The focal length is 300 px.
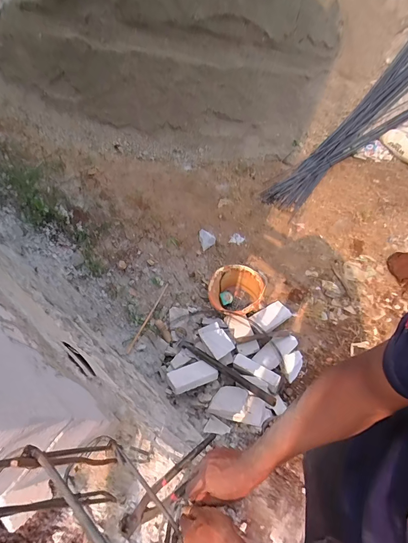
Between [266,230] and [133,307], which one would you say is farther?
[266,230]

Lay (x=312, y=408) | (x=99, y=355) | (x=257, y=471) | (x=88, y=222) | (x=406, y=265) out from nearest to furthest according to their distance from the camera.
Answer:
(x=312, y=408), (x=257, y=471), (x=99, y=355), (x=406, y=265), (x=88, y=222)

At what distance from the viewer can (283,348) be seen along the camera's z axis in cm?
130.7

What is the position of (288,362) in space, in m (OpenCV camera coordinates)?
(0.379, 0.408, 1.352)

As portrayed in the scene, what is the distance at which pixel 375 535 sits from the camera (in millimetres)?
344

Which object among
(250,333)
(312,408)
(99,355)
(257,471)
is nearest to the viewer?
(312,408)

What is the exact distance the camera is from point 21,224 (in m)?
1.864

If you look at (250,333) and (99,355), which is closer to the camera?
(99,355)

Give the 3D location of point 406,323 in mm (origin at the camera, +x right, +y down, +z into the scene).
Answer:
(228, 58, 339)

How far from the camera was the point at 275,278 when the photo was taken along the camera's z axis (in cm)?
159.8

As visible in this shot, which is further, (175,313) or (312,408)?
(175,313)

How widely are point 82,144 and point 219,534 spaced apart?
235.0 cm

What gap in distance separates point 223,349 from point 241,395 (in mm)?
192

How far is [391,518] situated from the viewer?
1.092 ft

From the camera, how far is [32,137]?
2165 mm

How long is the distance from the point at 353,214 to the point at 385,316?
59.0 cm

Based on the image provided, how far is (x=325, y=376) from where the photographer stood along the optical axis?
1.329 feet

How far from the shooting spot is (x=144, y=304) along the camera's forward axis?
157.3 cm

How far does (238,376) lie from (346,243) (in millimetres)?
980

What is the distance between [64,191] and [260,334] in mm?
1507

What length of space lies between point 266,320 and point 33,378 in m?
1.152

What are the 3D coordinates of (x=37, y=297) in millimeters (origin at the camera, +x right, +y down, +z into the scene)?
(-576, 88, 1030)

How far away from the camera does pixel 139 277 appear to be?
5.488 ft
